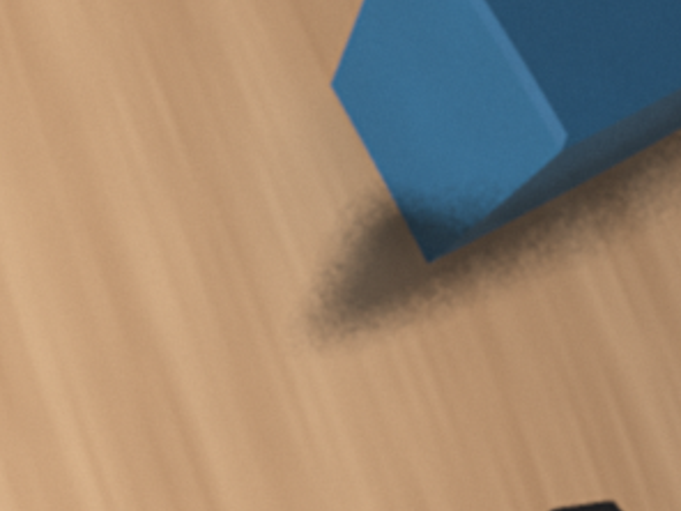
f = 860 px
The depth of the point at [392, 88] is 12.7 centimetres.
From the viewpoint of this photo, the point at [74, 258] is 13.5 centimetres away.
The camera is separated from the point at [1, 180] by 13.5 centimetres.
